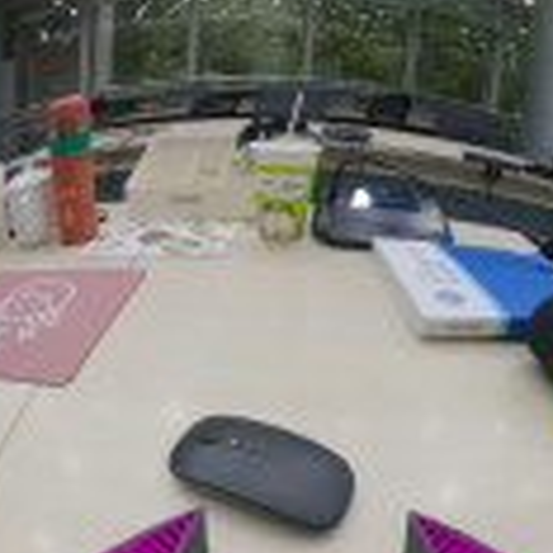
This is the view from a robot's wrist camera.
Locate a pale table with one point.
[63, 451]
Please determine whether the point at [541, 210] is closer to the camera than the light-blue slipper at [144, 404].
I don't see a light-blue slipper.
how far apart the point at [380, 380] and the point at [21, 550]
Estimated: 28.8 cm.
